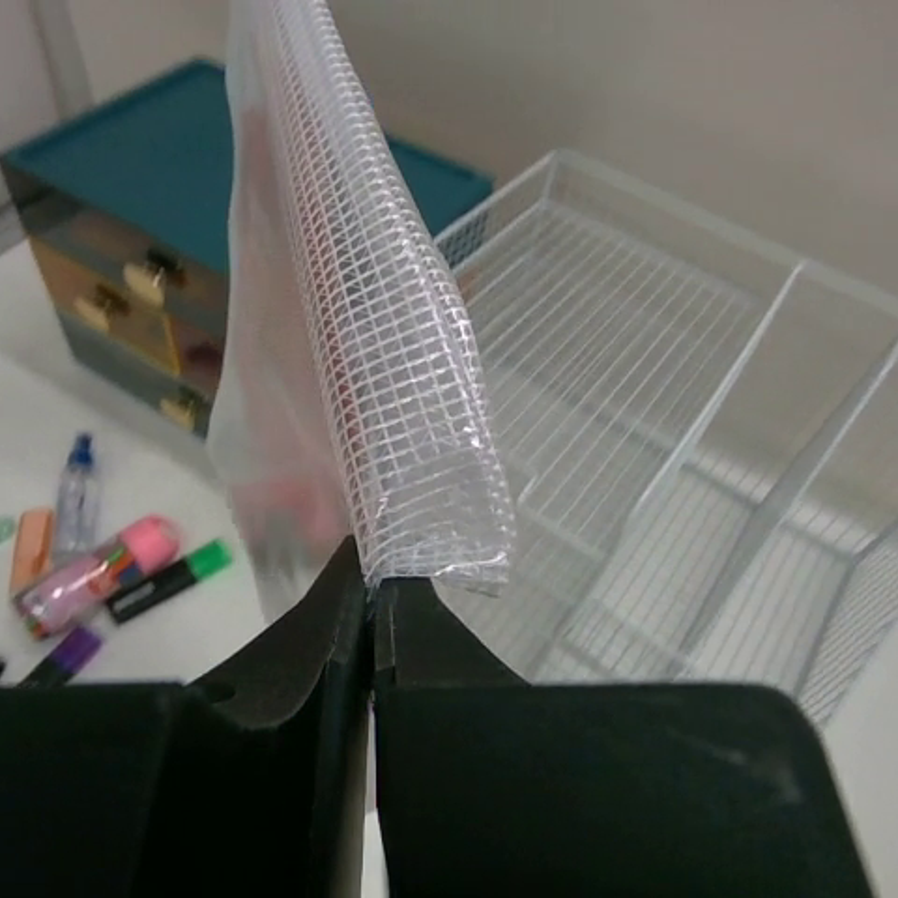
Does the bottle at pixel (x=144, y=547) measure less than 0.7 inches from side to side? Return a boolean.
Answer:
False
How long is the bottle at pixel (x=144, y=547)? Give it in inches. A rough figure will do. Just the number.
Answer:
5
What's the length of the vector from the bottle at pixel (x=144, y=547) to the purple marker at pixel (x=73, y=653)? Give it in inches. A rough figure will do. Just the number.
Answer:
4
